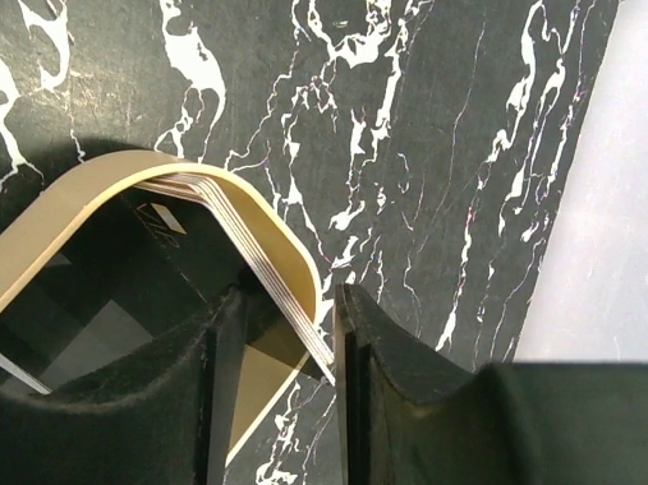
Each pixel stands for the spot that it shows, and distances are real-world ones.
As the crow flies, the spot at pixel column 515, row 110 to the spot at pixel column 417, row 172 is ninety-five millimetres.
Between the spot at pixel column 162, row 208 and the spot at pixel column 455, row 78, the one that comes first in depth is the spot at pixel column 162, row 208.
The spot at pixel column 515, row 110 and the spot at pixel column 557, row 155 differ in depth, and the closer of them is the spot at pixel column 515, row 110.
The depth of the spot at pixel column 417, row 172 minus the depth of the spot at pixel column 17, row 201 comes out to one hundred twenty millimetres.
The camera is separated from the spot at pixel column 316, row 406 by two hundred seventy-two millimetres.
